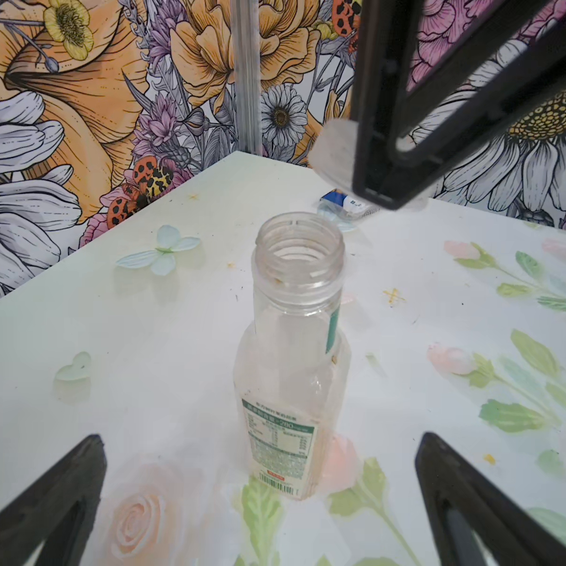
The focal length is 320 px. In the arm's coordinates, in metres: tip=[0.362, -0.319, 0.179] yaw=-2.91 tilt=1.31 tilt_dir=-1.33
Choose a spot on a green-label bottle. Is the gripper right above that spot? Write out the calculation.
Green-label bottle: at (291, 343)
Spot straight below the gripper: (273, 564)
Error right in the image ≈ 0.011 m
Error up in the image ≈ 0.050 m
Image right, in the arm's axes = (cos(yaw), sin(yaw)) = (cos(-2.91), sin(-2.91)) = (-0.973, -0.230)
Image up, in the arm's axes = (-sin(yaw), cos(yaw)) = (0.230, -0.973)
Move = error right × image right + error up × image up = 0.011 × (-0.973, -0.230) + 0.050 × (0.230, -0.973) = (0.001, -0.051) m
Goal = tip + move = (0.362, -0.319) + (0.001, -0.051) = (0.363, -0.370) m
Distance to move = √(0.001² + (-0.051)²) = 0.051 m
Lined up (within 0.02 m)? 0.051 ≥ 0.02, so no
